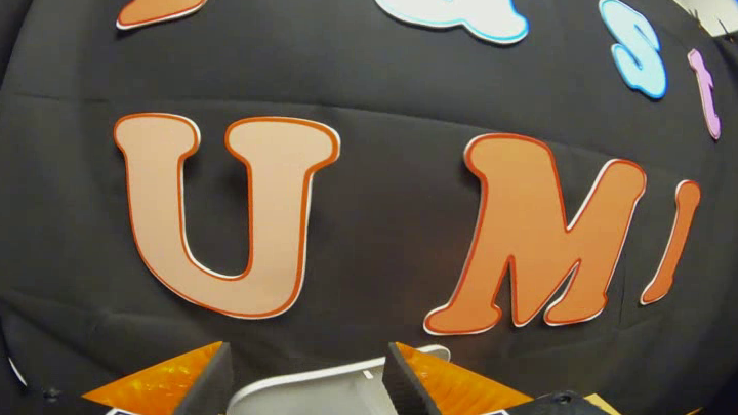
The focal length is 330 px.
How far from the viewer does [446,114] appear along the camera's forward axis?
408mm

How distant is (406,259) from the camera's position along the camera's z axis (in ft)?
1.418

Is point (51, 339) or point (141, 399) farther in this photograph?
point (51, 339)

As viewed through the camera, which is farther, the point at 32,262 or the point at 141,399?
the point at 32,262

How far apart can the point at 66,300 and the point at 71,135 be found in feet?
1.110

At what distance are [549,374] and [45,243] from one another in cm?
102.2

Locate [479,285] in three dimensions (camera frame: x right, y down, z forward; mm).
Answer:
(163, 126, 449)

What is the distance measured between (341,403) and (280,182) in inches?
11.22

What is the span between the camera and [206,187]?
40.0cm

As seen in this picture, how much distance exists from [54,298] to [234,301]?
0.368m

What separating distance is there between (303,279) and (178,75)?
14.43 inches

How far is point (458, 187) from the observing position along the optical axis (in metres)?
0.423

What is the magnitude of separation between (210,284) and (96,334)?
30.2 centimetres

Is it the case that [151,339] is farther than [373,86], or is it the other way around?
[151,339]

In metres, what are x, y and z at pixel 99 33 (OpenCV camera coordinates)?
(-0.424, -0.332, 0.330)

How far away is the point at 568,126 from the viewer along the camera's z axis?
1.443ft

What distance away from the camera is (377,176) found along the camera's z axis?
407 millimetres

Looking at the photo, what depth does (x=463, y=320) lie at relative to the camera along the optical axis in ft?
1.506

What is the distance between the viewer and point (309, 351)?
464mm

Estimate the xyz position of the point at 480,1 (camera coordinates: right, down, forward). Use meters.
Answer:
(0.193, -0.352, 0.397)

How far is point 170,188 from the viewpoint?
394 millimetres
